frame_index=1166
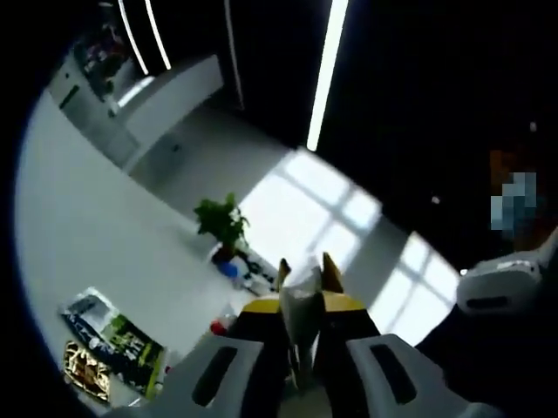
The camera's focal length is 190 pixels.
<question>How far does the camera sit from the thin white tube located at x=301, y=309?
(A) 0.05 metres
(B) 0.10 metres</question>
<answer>(B) 0.10 metres</answer>
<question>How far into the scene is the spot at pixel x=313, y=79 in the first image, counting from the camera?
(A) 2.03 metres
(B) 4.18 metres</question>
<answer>(A) 2.03 metres</answer>
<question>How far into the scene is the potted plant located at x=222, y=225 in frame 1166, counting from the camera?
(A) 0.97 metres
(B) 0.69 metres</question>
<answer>(A) 0.97 metres</answer>
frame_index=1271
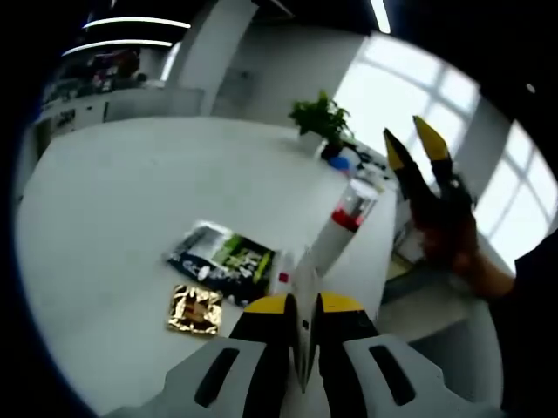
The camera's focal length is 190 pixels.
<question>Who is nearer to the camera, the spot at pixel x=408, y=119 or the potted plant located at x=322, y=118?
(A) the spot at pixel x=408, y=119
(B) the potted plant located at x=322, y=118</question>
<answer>(B) the potted plant located at x=322, y=118</answer>
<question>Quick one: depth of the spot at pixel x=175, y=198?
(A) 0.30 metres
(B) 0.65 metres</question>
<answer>(A) 0.30 metres</answer>
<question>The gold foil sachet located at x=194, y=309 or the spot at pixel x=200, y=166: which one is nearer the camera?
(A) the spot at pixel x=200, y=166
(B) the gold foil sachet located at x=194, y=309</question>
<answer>(B) the gold foil sachet located at x=194, y=309</answer>
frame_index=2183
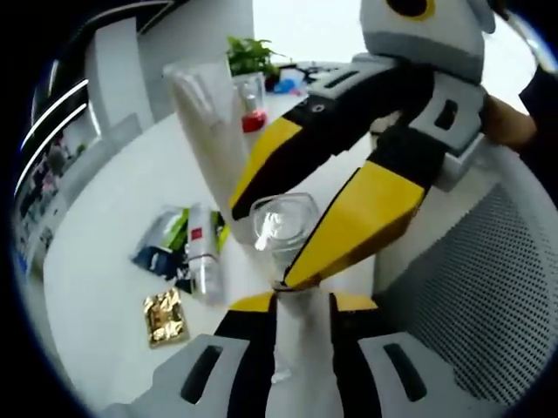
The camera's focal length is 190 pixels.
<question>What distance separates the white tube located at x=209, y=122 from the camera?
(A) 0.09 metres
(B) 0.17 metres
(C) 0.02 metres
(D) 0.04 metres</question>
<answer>(A) 0.09 metres</answer>
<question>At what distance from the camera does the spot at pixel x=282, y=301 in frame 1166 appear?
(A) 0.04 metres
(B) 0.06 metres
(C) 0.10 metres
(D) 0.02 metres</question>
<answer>(C) 0.10 metres</answer>
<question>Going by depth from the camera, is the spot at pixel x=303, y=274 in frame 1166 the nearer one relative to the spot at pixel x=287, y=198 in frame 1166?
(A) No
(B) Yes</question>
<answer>(B) Yes</answer>
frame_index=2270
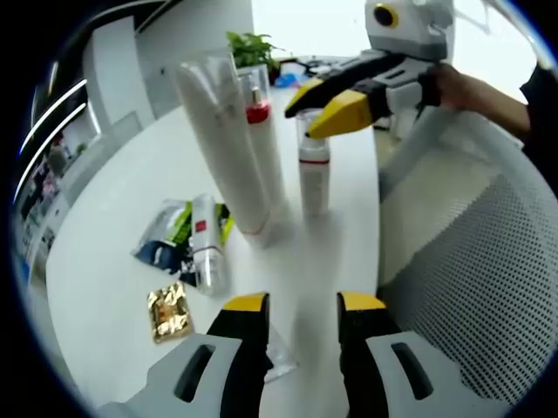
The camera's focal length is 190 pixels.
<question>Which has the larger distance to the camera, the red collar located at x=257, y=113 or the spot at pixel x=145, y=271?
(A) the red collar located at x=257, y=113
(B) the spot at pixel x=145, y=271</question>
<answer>(B) the spot at pixel x=145, y=271</answer>
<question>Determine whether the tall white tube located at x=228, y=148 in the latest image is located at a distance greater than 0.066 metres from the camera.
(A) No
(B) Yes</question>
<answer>(B) Yes</answer>
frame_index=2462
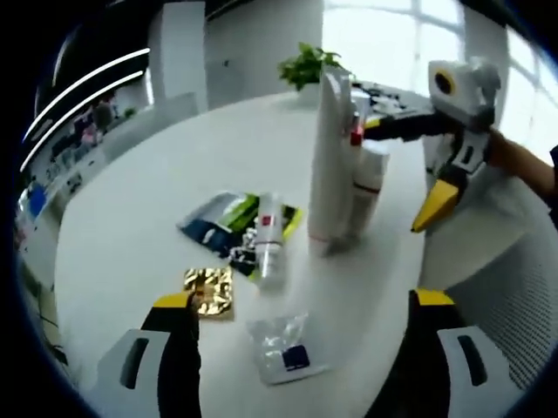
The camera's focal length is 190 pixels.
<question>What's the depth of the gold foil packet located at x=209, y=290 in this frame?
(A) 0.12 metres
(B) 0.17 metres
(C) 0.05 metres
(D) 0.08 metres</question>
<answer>(B) 0.17 metres</answer>
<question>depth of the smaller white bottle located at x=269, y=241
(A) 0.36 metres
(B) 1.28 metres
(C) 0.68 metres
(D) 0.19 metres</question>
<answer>(D) 0.19 metres</answer>
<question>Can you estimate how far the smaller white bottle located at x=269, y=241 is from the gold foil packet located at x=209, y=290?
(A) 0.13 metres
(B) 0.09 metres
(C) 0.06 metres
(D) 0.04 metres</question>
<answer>(B) 0.09 metres</answer>
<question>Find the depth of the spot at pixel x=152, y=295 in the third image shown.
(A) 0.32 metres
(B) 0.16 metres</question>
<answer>(B) 0.16 metres</answer>
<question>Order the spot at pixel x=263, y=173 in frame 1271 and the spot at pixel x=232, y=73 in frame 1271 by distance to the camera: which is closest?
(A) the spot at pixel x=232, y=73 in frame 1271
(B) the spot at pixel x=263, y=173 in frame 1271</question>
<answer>(B) the spot at pixel x=263, y=173 in frame 1271</answer>
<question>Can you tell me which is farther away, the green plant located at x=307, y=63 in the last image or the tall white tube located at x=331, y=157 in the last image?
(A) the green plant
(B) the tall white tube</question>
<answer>(A) the green plant</answer>
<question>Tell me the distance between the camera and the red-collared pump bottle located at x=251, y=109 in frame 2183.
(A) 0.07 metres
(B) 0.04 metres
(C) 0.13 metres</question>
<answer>(C) 0.13 metres</answer>
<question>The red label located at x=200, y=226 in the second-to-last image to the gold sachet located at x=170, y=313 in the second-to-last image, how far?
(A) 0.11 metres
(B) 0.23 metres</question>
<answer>(A) 0.11 metres</answer>
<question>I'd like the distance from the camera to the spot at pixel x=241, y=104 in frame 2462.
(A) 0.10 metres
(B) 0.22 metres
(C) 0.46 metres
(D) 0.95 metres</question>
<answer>(D) 0.95 metres</answer>
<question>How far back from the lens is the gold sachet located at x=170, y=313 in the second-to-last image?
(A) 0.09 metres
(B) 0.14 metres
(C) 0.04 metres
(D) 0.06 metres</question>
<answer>(B) 0.14 metres</answer>
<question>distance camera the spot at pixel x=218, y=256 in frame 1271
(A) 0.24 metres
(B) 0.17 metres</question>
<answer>(A) 0.24 metres</answer>
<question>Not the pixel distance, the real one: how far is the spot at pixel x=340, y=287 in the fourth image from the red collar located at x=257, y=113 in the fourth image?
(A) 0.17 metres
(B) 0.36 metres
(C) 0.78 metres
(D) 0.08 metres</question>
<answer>(A) 0.17 metres</answer>
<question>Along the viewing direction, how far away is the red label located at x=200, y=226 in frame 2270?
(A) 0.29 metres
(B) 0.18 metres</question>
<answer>(B) 0.18 metres</answer>
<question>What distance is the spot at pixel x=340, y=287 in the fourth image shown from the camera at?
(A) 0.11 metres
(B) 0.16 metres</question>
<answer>(B) 0.16 metres</answer>
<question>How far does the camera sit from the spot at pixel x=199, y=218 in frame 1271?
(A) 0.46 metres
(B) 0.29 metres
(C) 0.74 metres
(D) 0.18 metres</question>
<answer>(B) 0.29 metres</answer>
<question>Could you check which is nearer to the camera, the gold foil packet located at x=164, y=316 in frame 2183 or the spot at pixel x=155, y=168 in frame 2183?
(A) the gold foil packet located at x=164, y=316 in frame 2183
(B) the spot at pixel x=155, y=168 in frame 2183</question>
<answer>(A) the gold foil packet located at x=164, y=316 in frame 2183</answer>
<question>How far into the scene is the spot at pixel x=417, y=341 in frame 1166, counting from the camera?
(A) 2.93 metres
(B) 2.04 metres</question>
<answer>(B) 2.04 metres</answer>
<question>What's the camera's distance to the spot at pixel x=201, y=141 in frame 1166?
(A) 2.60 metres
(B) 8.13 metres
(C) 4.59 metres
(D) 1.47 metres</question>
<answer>(A) 2.60 metres</answer>
